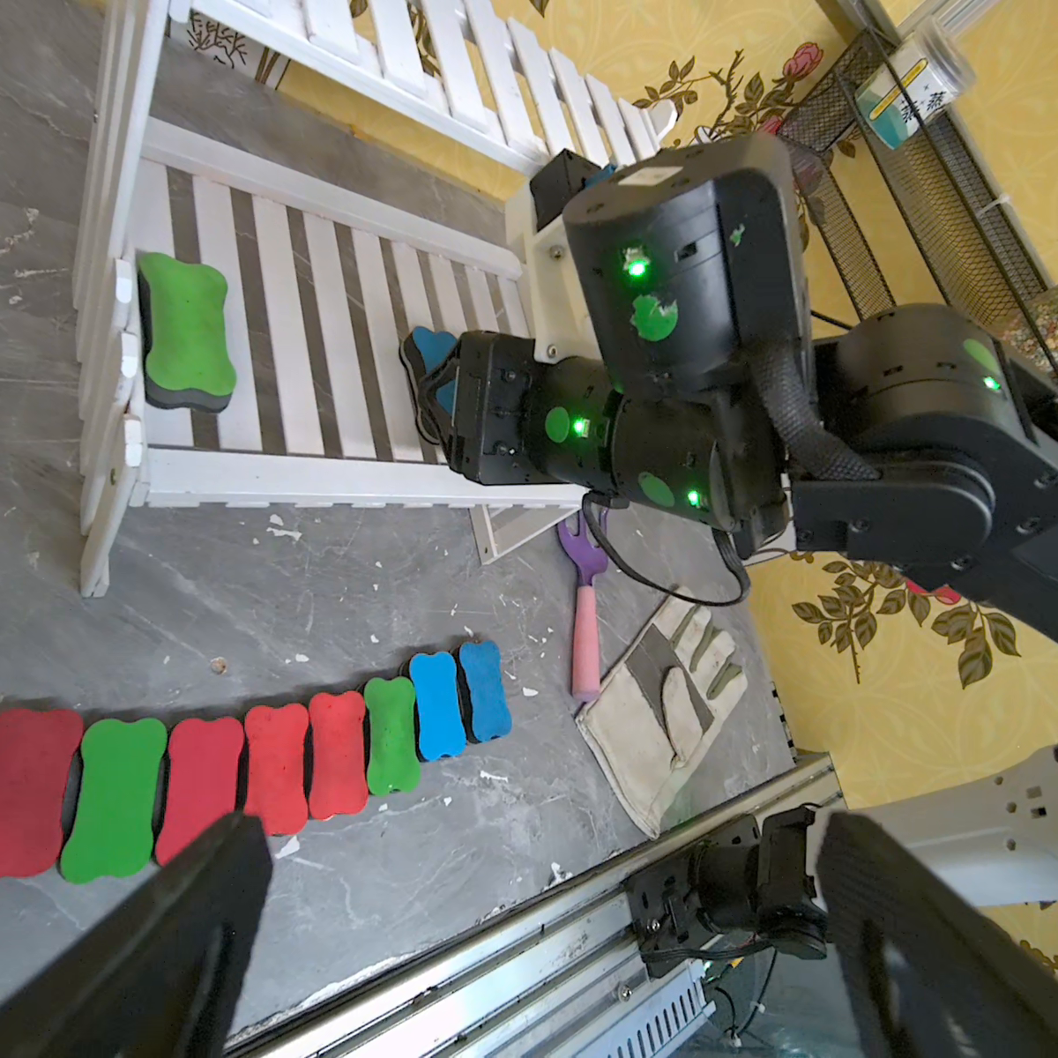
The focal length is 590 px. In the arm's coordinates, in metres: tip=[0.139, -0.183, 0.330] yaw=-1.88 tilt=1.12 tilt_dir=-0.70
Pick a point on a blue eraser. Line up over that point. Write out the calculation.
Blue eraser: at (434, 674)
Where the gripper would land: (160, 863)
Error right in the image ≈ 0.149 m
Error up in the image ≈ 0.119 m
Image right, in the arm's axes = (cos(yaw), sin(yaw)) = (cos(-1.88), sin(-1.88)) = (-0.304, -0.953)
Image up, in the arm's axes = (-sin(yaw), cos(yaw)) = (0.953, -0.304)
Move = error right * image right + error up * image up = 0.149 * (-0.304, -0.953) + 0.119 * (0.953, -0.304) = (0.068, -0.178) m
New position = tip + move = (0.139, -0.183) + (0.068, -0.178) = (0.207, -0.361) m
Distance to move = sqrt(0.068^2 + (-0.178)^2) = 0.191 m
Lined up already (within 0.02 m)? 0.191 >= 0.02, so no
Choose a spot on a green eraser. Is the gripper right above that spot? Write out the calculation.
Green eraser: at (187, 368)
Where the gripper would land: (160, 863)
Error right in the image ≈ -0.066 m, ignoring height (the point only appears right of the landing spot because of the viewpoint)
Error up in the image ≈ 0.186 m
Image right, in the arm's axes = (cos(yaw), sin(yaw)) = (cos(-1.88), sin(-1.88)) = (-0.304, -0.953)
Image up, in the arm's axes = (-sin(yaw), cos(yaw)) = (0.953, -0.304)
Move = error right * image right + error up * image up = -0.066 * (-0.304, -0.953) + 0.186 * (0.953, -0.304) = (0.197, 0.006) m
New position = tip + move = (0.139, -0.183) + (0.197, 0.006) = (0.336, -0.177) m
Distance to move = sqrt(0.197^2 + 0.006^2) = 0.197 m
Lined up (within 0.02 m)? 0.197 >= 0.02, so no
